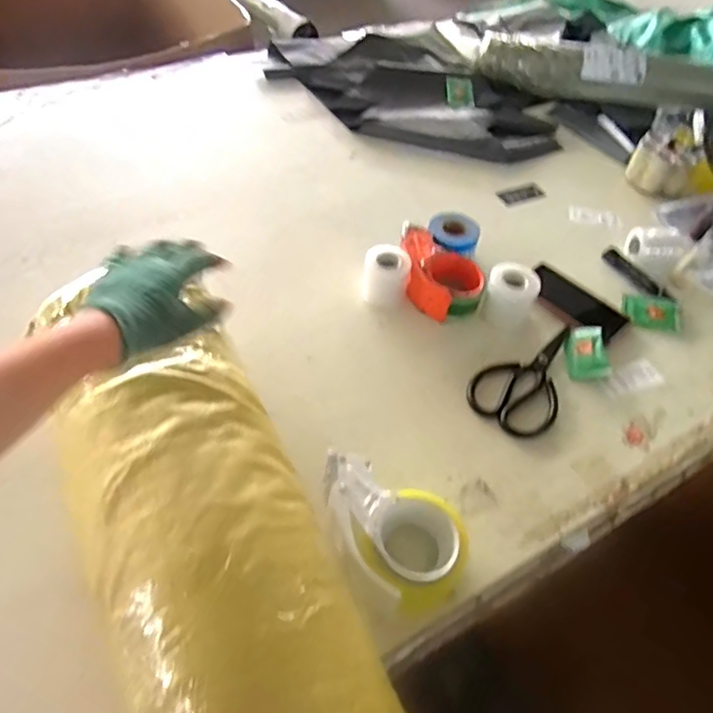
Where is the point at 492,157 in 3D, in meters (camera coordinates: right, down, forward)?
(0.262, -0.382, 1.107)

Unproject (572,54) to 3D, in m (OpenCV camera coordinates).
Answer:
(0.488, -0.681, 1.298)

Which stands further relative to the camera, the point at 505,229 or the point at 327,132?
the point at 327,132

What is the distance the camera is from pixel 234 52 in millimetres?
1359

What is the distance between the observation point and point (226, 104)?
1172 millimetres

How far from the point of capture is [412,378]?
759 millimetres

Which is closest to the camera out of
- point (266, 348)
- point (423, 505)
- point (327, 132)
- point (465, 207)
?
point (423, 505)

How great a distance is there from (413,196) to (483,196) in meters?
0.127

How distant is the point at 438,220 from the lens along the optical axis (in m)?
0.893

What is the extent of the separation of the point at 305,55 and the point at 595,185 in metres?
0.722

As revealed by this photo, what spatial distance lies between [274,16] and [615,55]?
0.858m

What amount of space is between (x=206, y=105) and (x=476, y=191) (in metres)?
0.566

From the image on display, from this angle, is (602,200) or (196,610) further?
(602,200)

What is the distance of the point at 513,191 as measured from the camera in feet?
3.472

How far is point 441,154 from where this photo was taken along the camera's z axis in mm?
1119

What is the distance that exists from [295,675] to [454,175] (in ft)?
3.000

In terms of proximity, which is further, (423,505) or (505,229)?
(505,229)

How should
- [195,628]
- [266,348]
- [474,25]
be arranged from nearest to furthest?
[195,628]
[266,348]
[474,25]

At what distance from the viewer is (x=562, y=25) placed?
1.420 m

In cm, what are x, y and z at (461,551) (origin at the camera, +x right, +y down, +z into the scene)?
(10.2, 18.9, 55.8)

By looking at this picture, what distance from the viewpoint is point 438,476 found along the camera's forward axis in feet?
2.171

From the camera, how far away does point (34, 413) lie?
38.0 cm

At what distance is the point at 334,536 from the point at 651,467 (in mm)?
393
